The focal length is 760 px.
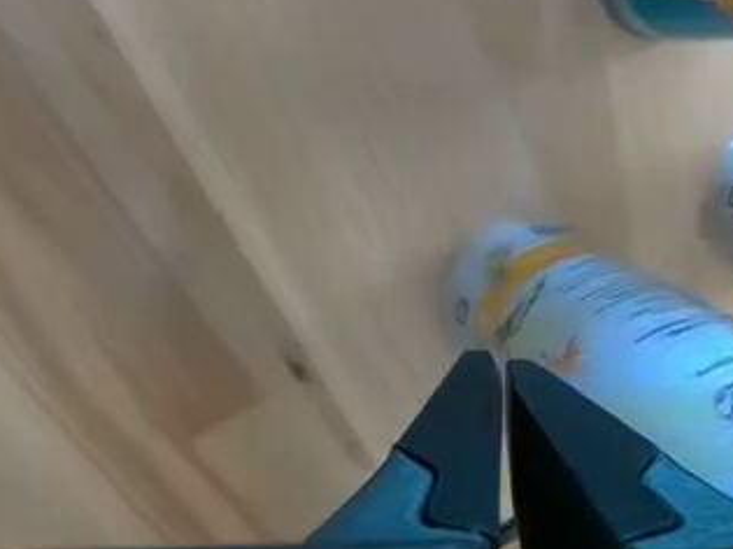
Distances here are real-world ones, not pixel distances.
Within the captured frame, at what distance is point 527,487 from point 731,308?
226 millimetres

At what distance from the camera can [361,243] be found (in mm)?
240

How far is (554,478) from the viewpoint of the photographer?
2.88 inches

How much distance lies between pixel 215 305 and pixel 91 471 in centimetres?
7.6

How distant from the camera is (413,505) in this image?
2.48 inches

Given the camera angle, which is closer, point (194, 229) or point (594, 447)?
point (594, 447)

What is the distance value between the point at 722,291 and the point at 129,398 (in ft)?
0.732

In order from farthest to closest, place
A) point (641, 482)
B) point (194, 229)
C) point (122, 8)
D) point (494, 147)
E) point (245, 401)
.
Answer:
point (245, 401) > point (194, 229) > point (494, 147) > point (122, 8) > point (641, 482)

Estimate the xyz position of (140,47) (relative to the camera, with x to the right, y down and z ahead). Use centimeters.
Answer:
(-6.1, -6.2, 21.2)

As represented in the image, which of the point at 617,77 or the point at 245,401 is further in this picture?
the point at 245,401

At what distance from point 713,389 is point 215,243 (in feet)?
0.620

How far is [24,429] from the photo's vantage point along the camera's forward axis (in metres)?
0.281

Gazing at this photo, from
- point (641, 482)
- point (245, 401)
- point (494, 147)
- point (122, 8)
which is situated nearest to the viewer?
point (641, 482)

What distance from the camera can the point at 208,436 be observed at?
0.296 meters

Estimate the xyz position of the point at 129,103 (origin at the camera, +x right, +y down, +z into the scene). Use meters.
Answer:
(-0.078, -0.057, 0.258)

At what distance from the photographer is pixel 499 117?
0.777ft

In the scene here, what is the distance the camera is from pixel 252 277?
283 millimetres

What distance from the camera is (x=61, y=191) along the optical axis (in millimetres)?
262

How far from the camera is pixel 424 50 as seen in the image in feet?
0.743

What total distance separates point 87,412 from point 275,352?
6.9cm

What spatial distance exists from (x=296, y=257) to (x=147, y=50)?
0.072m

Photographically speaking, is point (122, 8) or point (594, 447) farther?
point (122, 8)

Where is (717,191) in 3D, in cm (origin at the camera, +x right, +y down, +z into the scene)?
(12.3, -2.9, 25.1)
